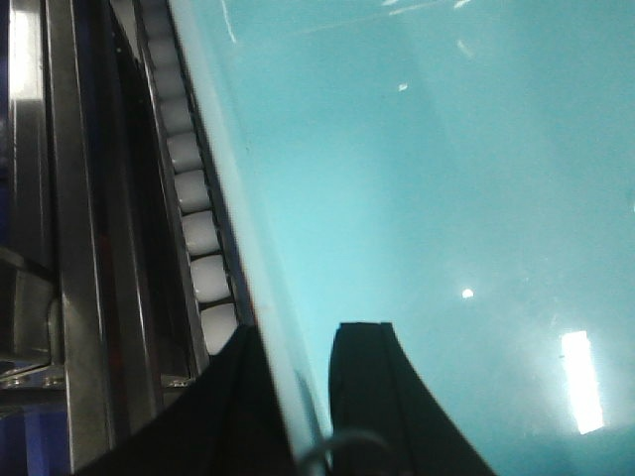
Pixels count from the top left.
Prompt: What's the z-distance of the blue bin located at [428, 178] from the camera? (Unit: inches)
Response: 8.1 inches

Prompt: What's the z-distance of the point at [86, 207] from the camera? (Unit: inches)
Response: 13.0 inches

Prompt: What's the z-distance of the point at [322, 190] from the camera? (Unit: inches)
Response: 8.5 inches

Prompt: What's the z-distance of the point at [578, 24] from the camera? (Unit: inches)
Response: 8.5 inches

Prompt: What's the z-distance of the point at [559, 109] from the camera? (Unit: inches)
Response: 8.3 inches

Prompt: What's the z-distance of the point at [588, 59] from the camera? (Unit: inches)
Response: 8.4 inches

